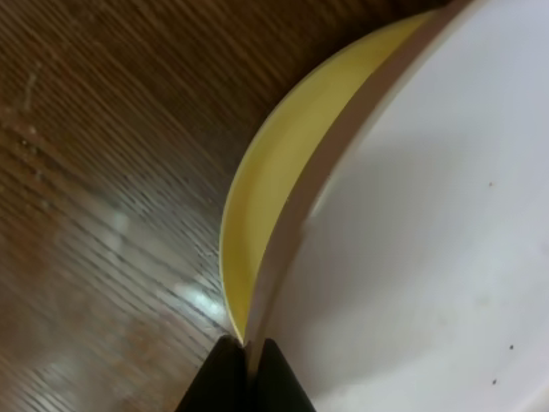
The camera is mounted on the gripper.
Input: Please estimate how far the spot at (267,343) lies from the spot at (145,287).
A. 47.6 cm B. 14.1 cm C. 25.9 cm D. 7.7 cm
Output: B
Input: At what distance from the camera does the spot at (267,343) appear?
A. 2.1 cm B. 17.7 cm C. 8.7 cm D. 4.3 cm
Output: C
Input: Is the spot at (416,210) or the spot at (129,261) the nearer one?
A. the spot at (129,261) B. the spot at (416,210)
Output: B
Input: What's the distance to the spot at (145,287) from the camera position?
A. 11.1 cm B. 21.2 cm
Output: B
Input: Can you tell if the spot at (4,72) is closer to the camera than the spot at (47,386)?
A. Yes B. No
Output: A
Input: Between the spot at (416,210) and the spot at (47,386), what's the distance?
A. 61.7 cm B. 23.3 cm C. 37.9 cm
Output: B
